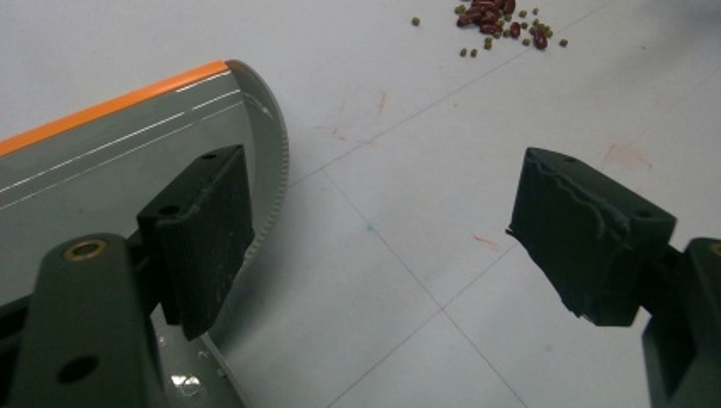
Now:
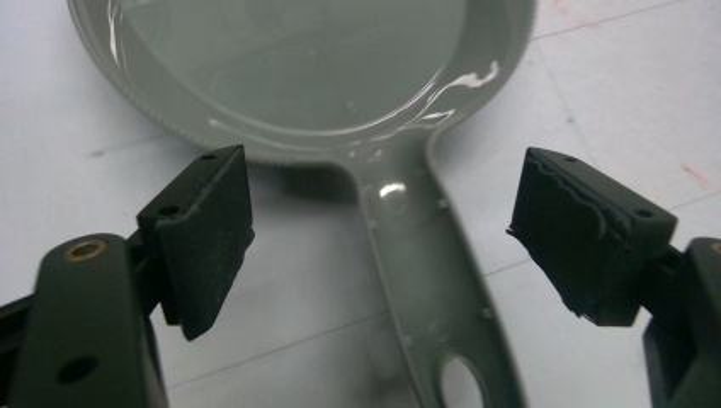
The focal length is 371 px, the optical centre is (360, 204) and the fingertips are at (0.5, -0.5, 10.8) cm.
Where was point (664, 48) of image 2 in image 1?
[429, 144]
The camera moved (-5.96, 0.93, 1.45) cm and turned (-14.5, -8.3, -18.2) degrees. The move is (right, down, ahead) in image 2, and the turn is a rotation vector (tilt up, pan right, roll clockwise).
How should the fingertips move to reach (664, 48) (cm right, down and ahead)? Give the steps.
In image 1: (429, 144)
Lens distortion: small
Without the rotation = (429, 144) rotated by (14.5, 8.3, 18.2) degrees = (526, 75)
Shift in x = 526 - 664 = -138 px
Pixels from centre = 526 - 360 = 166 px
Depth = (focal length * move right - pixels from centre * move ahead) / shift = (371 * (-5.96) - 166 * 1.45) / (-138) = (-2211.16 - 240.7) / (-138) = -2451.86 / (-138) = 17.8 cm
Right of the camera ≈ 14.7 cm
Down from the camera ≈ -7.6 cm
Offset = (right, down, depth) - fingertips = (14.7, -7.6, 17.8) - (0.5, -0.5, 10.8) = (14.2, -7.1, 7.0) cm
Between the fingers? no
